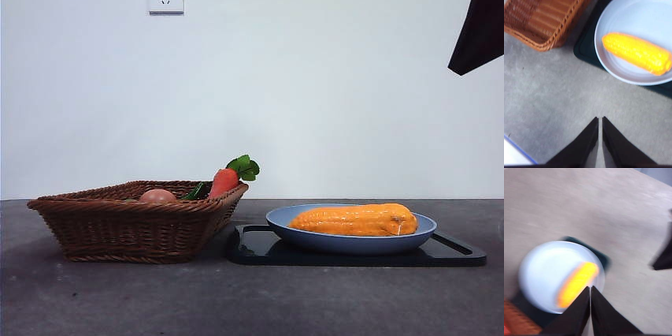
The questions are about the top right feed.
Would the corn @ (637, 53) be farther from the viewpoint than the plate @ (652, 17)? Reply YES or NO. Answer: NO.
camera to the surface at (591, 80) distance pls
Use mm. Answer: 327 mm.
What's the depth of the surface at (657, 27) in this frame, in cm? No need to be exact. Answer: 29 cm.
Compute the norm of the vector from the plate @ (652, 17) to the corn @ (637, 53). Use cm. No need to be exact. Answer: 10 cm.
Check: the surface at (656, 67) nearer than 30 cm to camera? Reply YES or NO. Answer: YES.
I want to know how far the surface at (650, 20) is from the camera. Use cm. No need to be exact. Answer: 30 cm.
